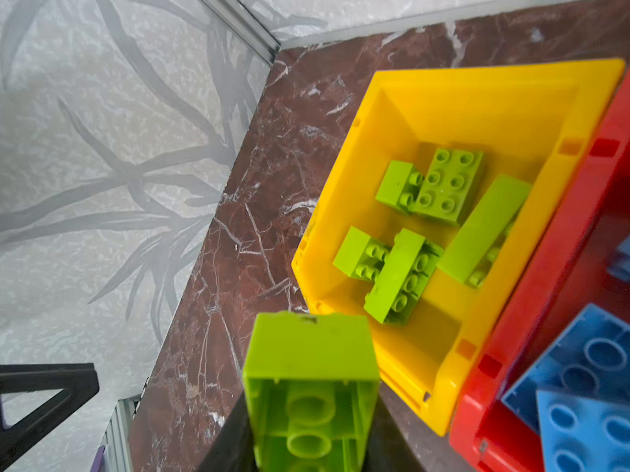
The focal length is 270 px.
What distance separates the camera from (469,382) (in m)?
0.11

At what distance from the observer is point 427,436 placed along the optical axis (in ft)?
0.61

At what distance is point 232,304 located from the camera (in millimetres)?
366

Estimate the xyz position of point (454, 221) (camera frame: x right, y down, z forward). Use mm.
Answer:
(96, -9, 188)

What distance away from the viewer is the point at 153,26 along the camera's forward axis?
381 mm

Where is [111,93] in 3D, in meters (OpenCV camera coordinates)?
(-0.296, -0.194, 0.377)

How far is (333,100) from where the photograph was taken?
12.79 inches

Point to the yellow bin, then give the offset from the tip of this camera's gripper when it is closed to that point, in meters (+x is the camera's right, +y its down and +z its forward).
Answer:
(470, 93), offset (0.088, -0.123, 0.054)

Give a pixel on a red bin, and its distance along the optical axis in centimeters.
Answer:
(580,205), 10.5 centimeters

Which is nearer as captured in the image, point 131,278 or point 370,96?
point 370,96

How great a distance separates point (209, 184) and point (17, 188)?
26.2 centimetres

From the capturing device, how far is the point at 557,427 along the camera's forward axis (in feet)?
0.38

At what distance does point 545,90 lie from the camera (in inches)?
4.89

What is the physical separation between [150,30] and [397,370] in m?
0.51

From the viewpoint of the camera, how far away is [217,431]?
327 millimetres

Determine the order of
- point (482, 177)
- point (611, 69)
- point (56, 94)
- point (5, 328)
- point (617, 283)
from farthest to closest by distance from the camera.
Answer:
point (5, 328), point (56, 94), point (482, 177), point (617, 283), point (611, 69)

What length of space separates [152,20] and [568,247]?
0.52 m

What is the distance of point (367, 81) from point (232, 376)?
366 millimetres
